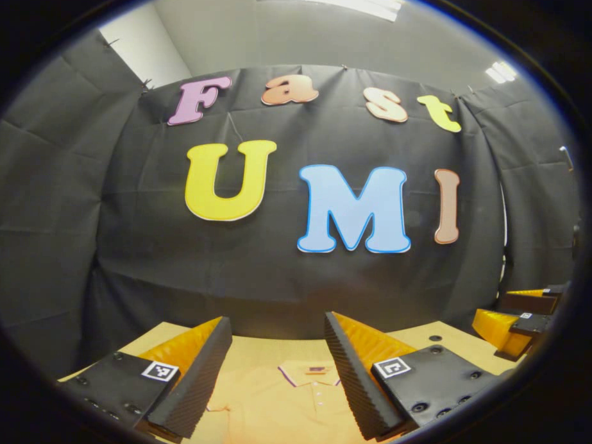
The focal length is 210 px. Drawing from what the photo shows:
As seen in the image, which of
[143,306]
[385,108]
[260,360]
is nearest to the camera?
[260,360]

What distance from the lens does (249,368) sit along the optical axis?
406 millimetres

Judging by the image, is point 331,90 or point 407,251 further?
point 331,90

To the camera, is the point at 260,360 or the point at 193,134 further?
the point at 193,134

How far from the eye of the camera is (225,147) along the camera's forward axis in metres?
0.755

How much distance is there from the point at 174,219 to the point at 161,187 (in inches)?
7.37

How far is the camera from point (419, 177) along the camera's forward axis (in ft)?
2.417

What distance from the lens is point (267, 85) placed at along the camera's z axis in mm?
860

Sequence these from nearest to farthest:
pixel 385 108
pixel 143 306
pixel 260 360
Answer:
pixel 260 360
pixel 143 306
pixel 385 108

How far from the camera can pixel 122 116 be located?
2.595 ft

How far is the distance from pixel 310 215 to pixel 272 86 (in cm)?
83.0

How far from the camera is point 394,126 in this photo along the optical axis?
76.7 cm

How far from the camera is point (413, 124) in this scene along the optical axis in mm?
773

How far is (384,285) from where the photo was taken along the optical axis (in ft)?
2.223

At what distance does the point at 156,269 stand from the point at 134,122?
1.048m

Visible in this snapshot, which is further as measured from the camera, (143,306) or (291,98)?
(291,98)

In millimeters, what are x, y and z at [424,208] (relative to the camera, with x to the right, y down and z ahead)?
(533, -67, 723)

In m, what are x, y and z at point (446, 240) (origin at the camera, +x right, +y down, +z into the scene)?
(0.645, 0.081, 0.699)

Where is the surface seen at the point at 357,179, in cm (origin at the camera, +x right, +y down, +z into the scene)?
(23.2, -18.1, 73.0)

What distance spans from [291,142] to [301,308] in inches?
27.82

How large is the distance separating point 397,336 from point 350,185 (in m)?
0.671

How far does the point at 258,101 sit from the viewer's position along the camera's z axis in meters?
0.823

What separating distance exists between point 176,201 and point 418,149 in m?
1.056
